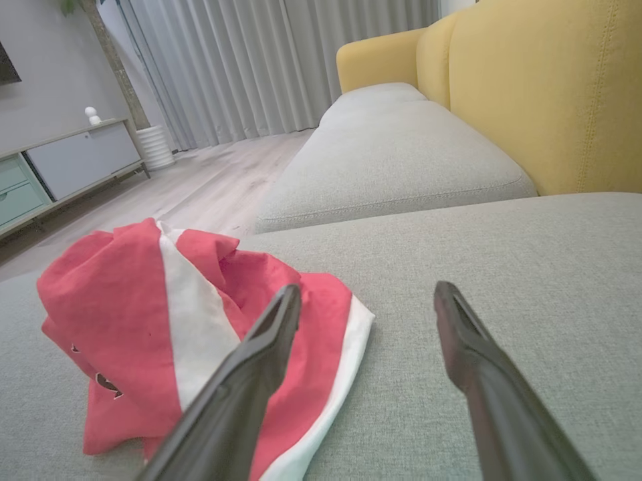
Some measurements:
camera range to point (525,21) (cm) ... 60.9
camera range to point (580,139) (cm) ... 48.6
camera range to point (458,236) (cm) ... 34.5
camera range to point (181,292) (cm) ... 20.1
